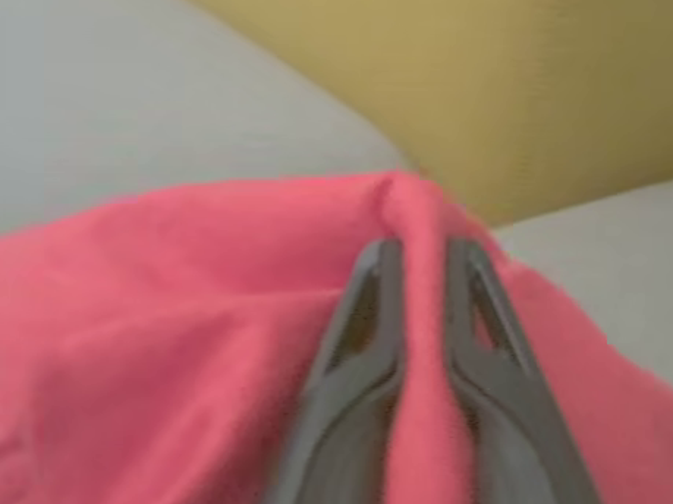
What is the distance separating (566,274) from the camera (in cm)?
38.8

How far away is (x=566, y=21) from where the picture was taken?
519mm

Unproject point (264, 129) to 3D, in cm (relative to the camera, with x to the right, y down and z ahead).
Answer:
(-5.6, -9.8, 57.8)

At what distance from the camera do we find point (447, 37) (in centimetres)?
60.2

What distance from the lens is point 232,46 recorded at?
2.501ft

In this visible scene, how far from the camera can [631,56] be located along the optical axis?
1.819 feet

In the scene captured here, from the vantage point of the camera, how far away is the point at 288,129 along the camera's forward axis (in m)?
0.587

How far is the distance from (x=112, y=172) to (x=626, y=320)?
0.348 metres

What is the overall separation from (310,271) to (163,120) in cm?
48.6

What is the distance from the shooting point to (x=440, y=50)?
616 mm

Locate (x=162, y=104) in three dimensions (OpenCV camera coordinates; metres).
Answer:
(-0.140, -0.120, 0.593)

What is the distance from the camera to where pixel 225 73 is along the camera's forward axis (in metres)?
0.673

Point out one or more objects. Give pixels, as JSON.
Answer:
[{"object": "garment", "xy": [142, 405]}]

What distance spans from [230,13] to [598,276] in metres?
0.734
